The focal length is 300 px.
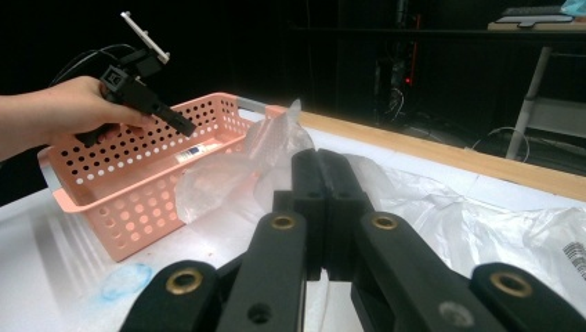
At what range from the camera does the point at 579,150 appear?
4.990 ft

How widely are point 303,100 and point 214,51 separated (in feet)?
1.632

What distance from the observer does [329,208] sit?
8.1cm

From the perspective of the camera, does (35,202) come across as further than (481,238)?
Yes

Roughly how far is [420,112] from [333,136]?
1654mm

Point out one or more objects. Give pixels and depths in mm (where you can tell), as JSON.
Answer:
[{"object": "basket", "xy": [140, 201], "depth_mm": 316}, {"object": "bag", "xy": [228, 181]}]

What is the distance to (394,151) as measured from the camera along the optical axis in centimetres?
48.1

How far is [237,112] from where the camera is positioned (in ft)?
1.754

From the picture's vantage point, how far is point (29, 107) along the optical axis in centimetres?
33.4

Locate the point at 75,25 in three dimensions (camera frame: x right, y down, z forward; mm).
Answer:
(-671, -433, 921)

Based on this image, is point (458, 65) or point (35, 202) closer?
point (35, 202)

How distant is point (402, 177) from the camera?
40.2 centimetres

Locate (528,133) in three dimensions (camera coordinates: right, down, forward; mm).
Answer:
(1180, -161, 1489)

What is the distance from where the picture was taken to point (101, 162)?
0.457m

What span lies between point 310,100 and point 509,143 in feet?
3.387

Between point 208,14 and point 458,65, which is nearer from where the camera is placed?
point 208,14

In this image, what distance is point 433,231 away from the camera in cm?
31.0

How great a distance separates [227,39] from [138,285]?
4.327 ft
